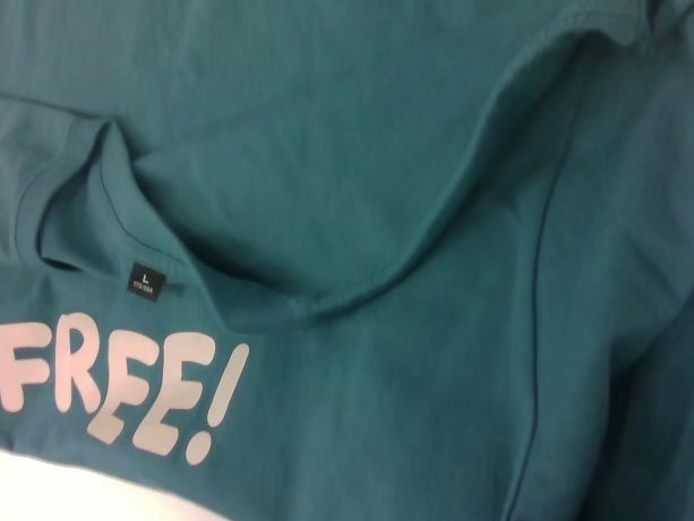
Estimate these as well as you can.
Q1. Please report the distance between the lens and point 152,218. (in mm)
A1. approx. 326mm

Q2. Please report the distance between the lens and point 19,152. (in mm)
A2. approx. 393mm

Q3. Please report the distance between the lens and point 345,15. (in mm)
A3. approx. 278mm

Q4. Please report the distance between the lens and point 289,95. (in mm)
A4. approx. 296mm

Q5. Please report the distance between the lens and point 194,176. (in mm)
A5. approx. 314mm

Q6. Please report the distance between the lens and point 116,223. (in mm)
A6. approx. 348mm

